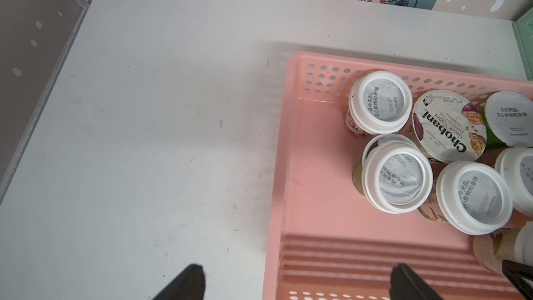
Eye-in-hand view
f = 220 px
closer object to fingertips the yogurt near (475,197) vs the widest lid near (449,125): The yogurt
the basket near (279,177) sideways distance from gripper: 1.8 cm left
